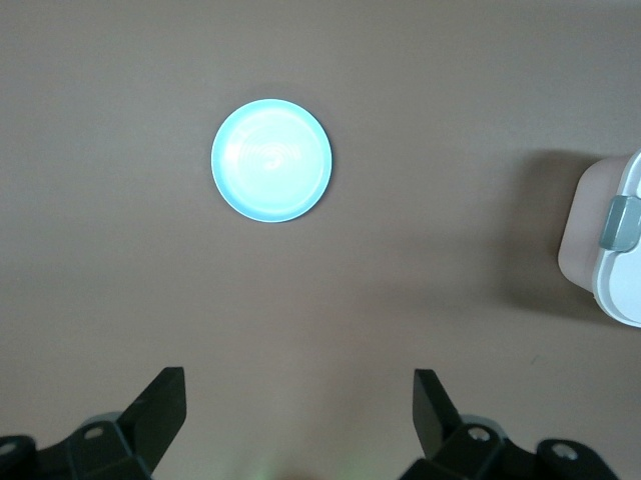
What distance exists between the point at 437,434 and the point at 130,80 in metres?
0.67

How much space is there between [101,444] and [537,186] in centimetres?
64.7

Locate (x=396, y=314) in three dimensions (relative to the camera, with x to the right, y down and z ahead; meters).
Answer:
(0.119, 0.116, 0.639)

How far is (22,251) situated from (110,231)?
0.527ft

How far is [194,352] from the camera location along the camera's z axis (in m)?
0.66

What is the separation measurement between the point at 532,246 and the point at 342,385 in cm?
38.6

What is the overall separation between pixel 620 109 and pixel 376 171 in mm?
373

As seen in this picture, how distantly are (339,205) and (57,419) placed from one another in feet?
2.09

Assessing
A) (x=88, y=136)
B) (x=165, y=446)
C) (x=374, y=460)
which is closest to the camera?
(x=165, y=446)

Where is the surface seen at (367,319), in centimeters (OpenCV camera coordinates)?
(7.2, 12.4, 64.2)

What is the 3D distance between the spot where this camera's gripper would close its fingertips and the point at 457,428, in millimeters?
72

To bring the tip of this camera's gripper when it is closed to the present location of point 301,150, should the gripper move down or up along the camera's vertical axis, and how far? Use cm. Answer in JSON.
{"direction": "up", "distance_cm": 20.7}

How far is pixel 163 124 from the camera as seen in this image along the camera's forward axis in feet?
1.99

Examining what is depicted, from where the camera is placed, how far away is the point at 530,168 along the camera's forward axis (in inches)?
23.39

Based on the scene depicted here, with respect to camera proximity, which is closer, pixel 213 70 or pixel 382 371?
pixel 213 70

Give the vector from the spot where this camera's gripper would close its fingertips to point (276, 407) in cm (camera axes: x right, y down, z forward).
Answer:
(-7.1, 22.2, 50.9)

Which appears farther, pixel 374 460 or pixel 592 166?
pixel 374 460

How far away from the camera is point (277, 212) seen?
0.61 meters

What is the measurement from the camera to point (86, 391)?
684mm

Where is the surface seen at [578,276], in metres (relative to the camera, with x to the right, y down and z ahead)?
(0.363, 0.046, 0.549)

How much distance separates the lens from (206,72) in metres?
0.59

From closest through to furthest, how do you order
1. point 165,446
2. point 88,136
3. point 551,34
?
1. point 165,446
2. point 551,34
3. point 88,136

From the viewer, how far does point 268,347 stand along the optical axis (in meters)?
0.66

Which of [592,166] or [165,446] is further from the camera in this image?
[592,166]

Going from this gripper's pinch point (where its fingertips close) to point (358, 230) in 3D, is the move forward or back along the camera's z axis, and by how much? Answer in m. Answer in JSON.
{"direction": "forward", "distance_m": 0.456}

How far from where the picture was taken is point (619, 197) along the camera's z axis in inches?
17.74

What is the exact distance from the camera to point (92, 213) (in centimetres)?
63.4
